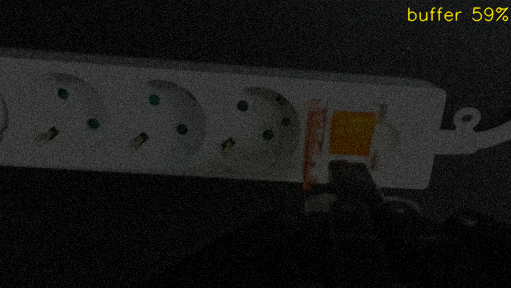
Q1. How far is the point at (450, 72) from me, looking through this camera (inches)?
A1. Approx. 8.9 inches

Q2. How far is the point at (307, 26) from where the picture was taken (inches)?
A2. Approx. 8.6 inches

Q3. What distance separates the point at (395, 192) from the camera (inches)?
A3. Approx. 9.6 inches

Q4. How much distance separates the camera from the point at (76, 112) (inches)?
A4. Approx. 8.0 inches

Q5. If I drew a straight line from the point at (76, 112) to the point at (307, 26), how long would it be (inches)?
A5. Approx. 4.7 inches

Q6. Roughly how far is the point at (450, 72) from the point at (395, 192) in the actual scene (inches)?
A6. Approx. 2.9 inches

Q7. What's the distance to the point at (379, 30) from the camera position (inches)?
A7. Approx. 8.6 inches

